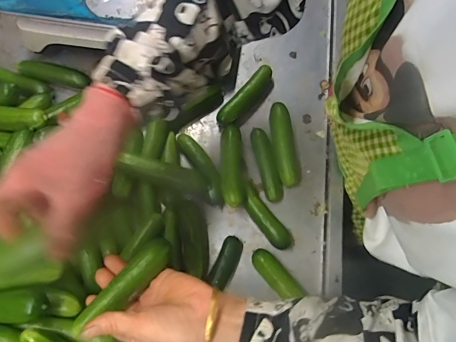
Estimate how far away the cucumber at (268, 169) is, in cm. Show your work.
Edge pixels: (257, 128), (277, 202)
Actual span ≈ 11.6 cm
Apparent span = sqrt((277 - 257)^2 + (202 - 128)^2) = 77 px
Focal length ≈ 370 px
Depth = focal length * actual span / apparent span = 370 * 11.6 / 77 = 55.7 cm
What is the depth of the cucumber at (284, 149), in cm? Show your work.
Edge pixels: (275, 102), (291, 187)
Actual span ≈ 13.1 cm
Apparent span = sqrt((291 - 275)^2 + (187 - 102)^2) = 86 px
Depth = focal length * actual span / apparent span = 370 * 13.1 / 86 = 56.4 cm
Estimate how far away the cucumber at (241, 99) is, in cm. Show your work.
Edge pixels: (271, 69), (219, 126)
Actual span ≈ 12.1 cm
Apparent span = sqrt((271 - 219)^2 + (126 - 69)^2) = 77 px
Depth = focal length * actual span / apparent span = 370 * 12.1 / 77 = 58.1 cm
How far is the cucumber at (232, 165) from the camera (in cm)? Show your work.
Edge pixels: (228, 124), (233, 208)
Actual span ≈ 12.0 cm
Apparent span = sqrt((233 - 228)^2 + (208 - 124)^2) = 84 px
Depth = focal length * actual span / apparent span = 370 * 12.0 / 84 = 52.9 cm
